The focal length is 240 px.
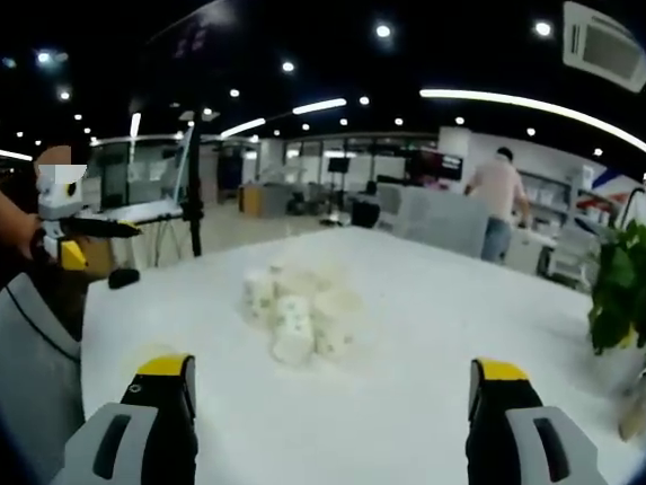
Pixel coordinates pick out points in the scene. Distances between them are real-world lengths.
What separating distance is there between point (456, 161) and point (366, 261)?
8.606ft

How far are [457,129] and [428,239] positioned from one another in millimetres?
4615

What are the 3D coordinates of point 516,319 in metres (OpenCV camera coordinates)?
(0.461, 0.177, 0.407)

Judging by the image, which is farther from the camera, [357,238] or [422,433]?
[357,238]

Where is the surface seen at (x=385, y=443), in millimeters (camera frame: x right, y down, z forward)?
(64, 211, 179)

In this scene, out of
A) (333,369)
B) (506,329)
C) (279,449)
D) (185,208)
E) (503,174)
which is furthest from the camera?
(503,174)

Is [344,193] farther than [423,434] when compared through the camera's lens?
Yes

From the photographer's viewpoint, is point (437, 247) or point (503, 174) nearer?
point (437, 247)

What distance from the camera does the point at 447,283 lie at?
0.608m

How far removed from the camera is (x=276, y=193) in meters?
5.434

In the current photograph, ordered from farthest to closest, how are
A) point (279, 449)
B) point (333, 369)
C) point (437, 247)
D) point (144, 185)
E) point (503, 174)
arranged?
point (144, 185) → point (503, 174) → point (437, 247) → point (333, 369) → point (279, 449)

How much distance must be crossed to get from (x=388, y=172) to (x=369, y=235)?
16.007ft

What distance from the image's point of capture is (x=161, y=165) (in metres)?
4.936

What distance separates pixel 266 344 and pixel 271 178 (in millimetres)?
5765

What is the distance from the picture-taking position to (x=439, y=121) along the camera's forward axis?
4.400 metres

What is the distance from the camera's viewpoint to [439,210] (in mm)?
1007

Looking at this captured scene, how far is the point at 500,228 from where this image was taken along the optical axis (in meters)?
1.706

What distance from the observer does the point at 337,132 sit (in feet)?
18.623

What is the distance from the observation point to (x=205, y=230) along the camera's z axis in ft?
13.704

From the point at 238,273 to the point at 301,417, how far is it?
435 millimetres

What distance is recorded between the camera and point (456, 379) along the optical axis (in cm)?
26.4

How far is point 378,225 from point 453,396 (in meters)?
2.278

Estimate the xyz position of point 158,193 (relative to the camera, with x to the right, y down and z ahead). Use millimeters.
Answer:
(-4179, -1298, 4940)
